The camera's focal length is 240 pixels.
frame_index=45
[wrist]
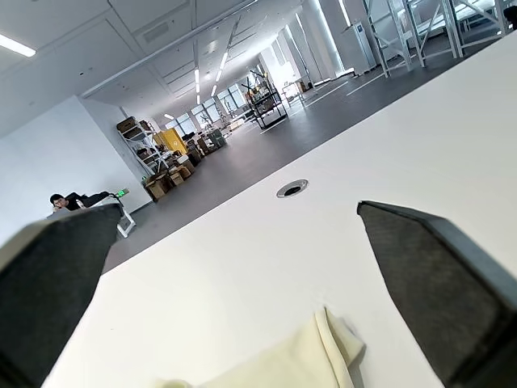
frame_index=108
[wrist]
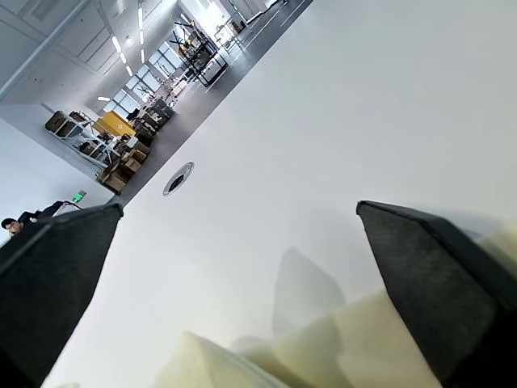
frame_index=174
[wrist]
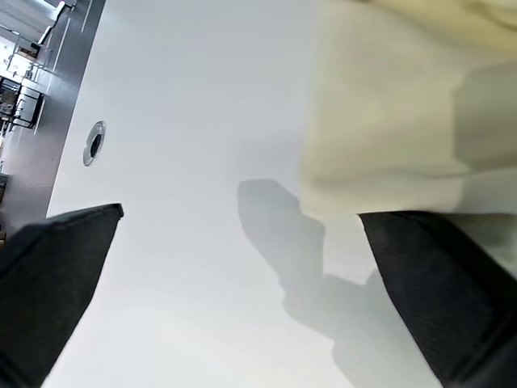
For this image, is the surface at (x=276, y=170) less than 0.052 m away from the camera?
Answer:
No.
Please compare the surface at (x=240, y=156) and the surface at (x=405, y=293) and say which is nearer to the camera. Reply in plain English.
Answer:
Should be the surface at (x=405, y=293).
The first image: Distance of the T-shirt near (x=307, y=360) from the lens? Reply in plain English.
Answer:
0.169 m from the camera.
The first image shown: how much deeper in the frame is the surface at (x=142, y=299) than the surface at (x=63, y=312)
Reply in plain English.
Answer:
By about 0.341 m.
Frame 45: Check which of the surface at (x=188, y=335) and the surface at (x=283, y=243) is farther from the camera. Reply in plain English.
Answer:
That would be the surface at (x=283, y=243).
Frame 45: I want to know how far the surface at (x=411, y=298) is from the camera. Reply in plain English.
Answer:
Maybe 0.065 m.
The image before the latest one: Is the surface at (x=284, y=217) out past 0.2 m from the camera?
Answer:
No.
